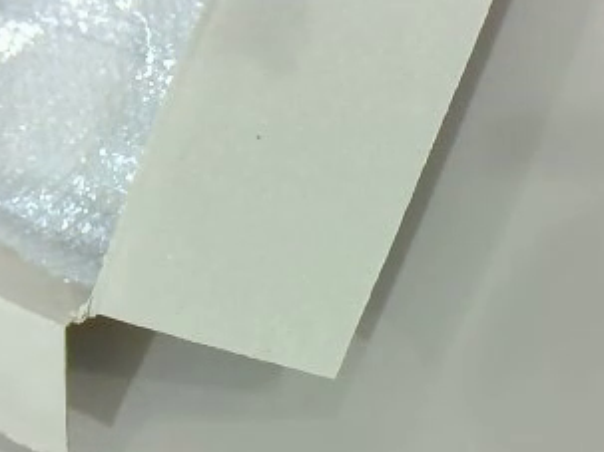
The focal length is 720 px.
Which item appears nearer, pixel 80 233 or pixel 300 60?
pixel 300 60

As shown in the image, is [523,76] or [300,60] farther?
[523,76]

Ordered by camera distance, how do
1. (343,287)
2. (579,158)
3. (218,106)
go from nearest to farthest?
(218,106) < (343,287) < (579,158)

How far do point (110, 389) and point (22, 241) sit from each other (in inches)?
4.11

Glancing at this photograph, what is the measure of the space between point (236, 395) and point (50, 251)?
0.139 m

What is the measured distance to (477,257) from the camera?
0.398 metres

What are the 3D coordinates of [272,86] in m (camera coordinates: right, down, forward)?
(-0.014, -0.062, 0.316)

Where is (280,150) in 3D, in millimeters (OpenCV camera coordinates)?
(-10, -34, 322)

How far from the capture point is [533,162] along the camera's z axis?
393 millimetres

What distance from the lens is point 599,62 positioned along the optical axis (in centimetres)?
38.6

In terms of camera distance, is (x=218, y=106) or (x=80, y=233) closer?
(x=218, y=106)

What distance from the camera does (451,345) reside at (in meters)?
0.401

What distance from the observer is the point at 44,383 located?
0.329 metres

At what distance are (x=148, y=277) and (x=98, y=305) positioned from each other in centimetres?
2.7

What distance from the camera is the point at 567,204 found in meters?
0.391

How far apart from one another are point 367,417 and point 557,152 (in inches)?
7.41

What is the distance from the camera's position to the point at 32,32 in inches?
16.59

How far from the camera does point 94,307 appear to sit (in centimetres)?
32.0

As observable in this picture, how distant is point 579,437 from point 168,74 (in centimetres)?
32.2

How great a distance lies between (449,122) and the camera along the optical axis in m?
0.400

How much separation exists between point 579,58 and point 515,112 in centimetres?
5.0

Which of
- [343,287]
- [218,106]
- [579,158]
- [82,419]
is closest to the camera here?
[218,106]

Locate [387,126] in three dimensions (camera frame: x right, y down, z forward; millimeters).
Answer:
(40, -47, 336)
